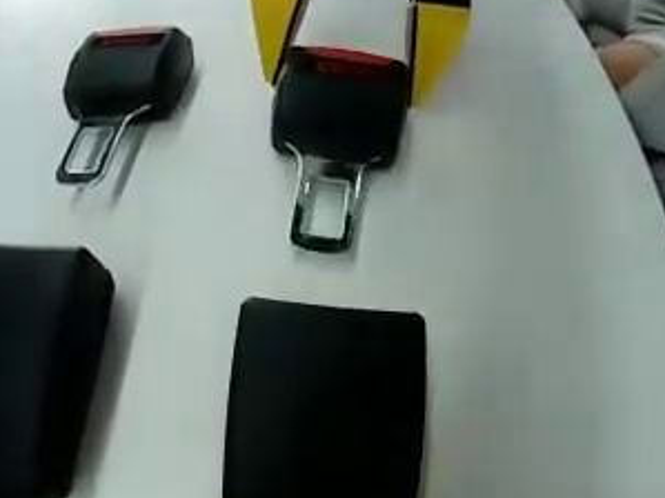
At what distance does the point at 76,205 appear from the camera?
0.162 metres

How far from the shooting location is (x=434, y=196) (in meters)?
0.180

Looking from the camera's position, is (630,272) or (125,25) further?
(125,25)

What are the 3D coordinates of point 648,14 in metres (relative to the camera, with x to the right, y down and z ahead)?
(0.591, -0.459, 0.657)

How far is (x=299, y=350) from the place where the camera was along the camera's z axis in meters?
0.112

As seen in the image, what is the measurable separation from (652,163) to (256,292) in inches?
9.05

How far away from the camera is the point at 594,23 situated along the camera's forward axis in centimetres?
80.8

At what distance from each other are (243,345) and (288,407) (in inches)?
0.79

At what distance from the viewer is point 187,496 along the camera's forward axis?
11.6 centimetres

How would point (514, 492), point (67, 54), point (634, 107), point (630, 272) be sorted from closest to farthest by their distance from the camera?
point (514, 492) < point (630, 272) < point (67, 54) < point (634, 107)

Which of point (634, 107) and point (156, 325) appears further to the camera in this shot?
point (634, 107)

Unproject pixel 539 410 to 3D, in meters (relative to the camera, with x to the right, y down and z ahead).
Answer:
(0.071, 0.053, 0.142)

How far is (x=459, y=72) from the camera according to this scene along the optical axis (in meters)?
0.224

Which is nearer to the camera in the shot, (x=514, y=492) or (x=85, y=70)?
(x=514, y=492)

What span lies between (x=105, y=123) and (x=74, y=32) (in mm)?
101

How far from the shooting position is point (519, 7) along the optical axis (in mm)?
276

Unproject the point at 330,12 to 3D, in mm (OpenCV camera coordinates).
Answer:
(0, -133, 240)

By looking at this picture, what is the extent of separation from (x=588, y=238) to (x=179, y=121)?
18.0cm

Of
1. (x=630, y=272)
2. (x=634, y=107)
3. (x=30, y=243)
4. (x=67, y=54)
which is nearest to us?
(x=30, y=243)

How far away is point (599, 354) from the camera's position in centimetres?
15.5

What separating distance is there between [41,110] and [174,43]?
0.073 meters

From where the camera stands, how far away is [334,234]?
166 mm

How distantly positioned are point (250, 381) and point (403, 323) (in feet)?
0.134
